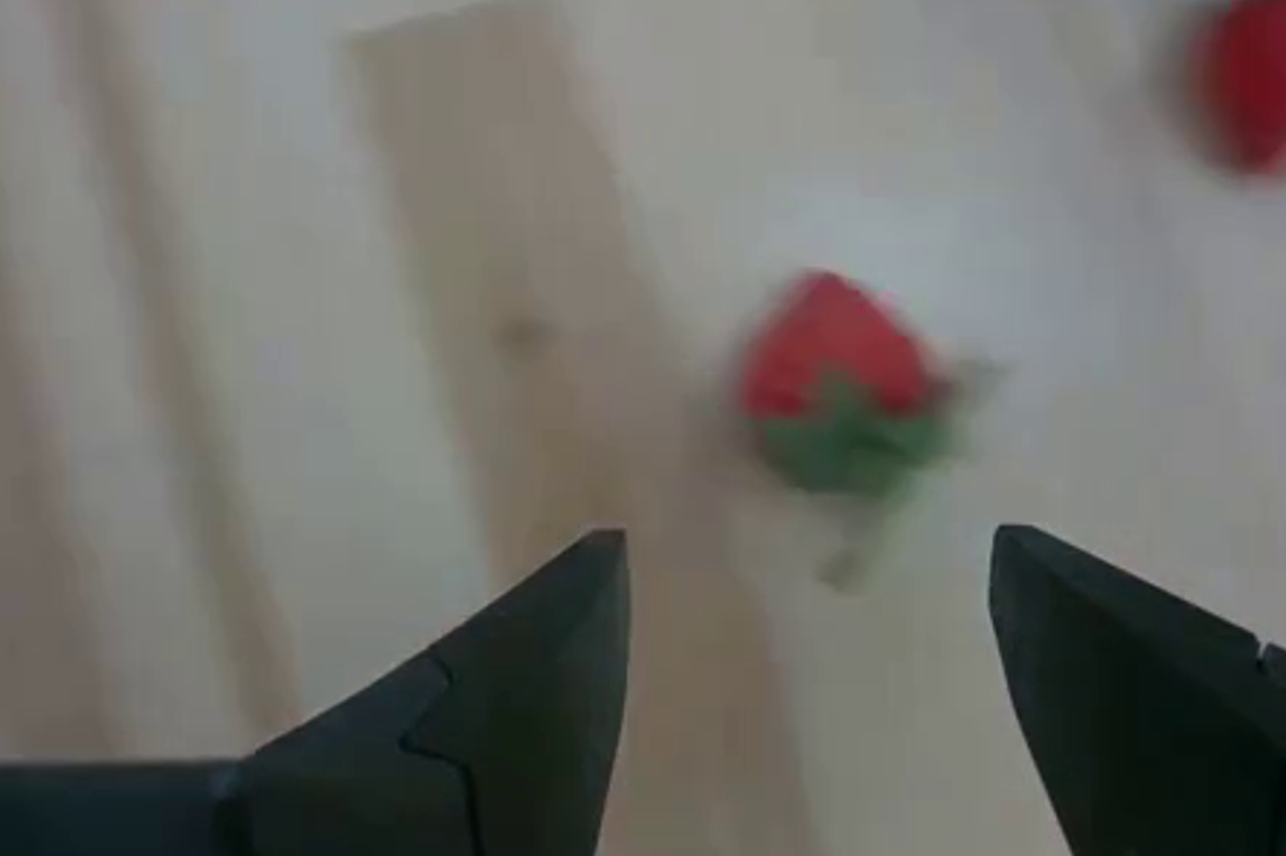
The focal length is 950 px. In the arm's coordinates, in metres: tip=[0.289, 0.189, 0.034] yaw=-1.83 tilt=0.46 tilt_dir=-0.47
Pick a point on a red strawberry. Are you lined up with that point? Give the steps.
Red strawberry: pixel (834, 378)
Spot straight below the gripper: (754, 538)
Gap right in the image ≈ 0.007 m
Gap up in the image ≈ 0.024 m
Image right, in the arm's axes = (cos(yaw), sin(yaw)) = (cos(-1.83), sin(-1.83)) = (-0.256, -0.967)
Image up, in the arm's axes = (-sin(yaw), cos(yaw)) = (0.967, -0.256)
Move = gap right × image right + gap up × image up = 0.007 × (-0.256, -0.967) + 0.024 × (0.967, -0.256) = (0.021, -0.013) m
New position = tip + move = (0.289, 0.189) + (0.021, -0.013) = (0.310, 0.176) m
Length of the move = √(0.021² + (-0.013)²) = 0.025 m
Lined up (within 0.02 m)? 0.025 ≥ 0.02, so no
